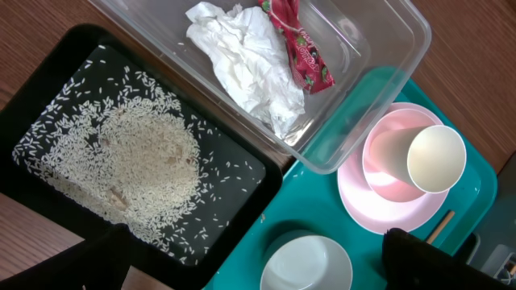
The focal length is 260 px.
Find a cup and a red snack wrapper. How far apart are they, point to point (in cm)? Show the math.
Cup: at (430, 153), depth ≈ 30.4 cm
Red snack wrapper: at (312, 76), depth ≈ 28.8 cm
Offset in the image plane ≈ 16.6 cm
Depth offset = 30.4 - 28.8 = 1.6 cm
Straight-line distance = √(offset in the image plane² + depth offset²) = √(16.6² + 1.6²) = 16.7 cm
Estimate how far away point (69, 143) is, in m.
0.29
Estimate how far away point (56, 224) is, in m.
0.30
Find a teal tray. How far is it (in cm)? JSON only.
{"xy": [305, 208], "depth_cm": 36.0}
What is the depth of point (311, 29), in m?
0.34
